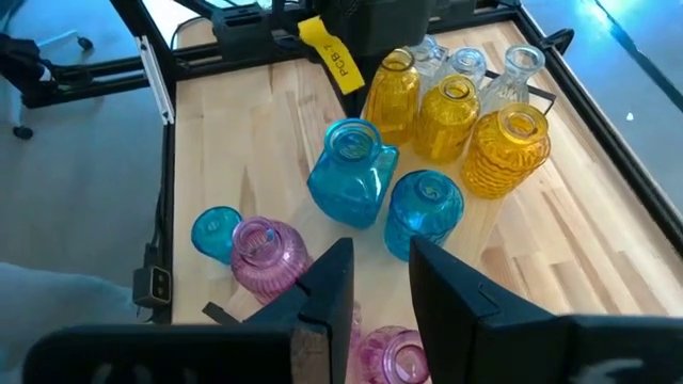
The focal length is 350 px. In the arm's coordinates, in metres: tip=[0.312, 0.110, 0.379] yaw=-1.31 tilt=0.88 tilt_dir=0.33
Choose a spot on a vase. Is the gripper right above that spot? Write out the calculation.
Vase: pixel (352, 174)
Going straight down, the gripper lands at: (378, 355)
Error right in the picture: about -0.018 m
Error up in the picture: about 0.115 m
Picture right, in the arm's axes = (cos(yaw), sin(yaw)) = (cos(-1.31), sin(-1.31)) = (0.258, -0.966)
Picture up, in the arm's axes = (-sin(yaw), cos(yaw)) = (0.966, 0.258)
Move = error right * picture right + error up * picture up = -0.018 * (0.258, -0.966) + 0.115 * (0.966, 0.258) = (0.106, 0.047) m
New position = tip + move = (0.312, 0.110) + (0.106, 0.047) = (0.418, 0.157) m
Length of the move = sqrt(0.106^2 + 0.047^2) = 0.116 m
Lined up (within 0.02 m)? 0.116 >= 0.02, so no
